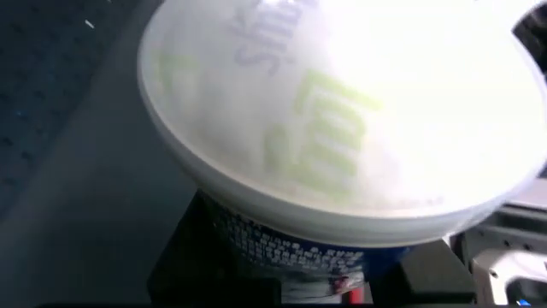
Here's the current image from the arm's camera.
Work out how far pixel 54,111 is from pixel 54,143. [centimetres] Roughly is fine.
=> 3cm
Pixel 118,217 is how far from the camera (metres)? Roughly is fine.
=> 0.25m
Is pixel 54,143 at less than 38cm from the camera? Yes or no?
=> yes
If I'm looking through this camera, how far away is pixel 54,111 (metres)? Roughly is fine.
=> 0.28m
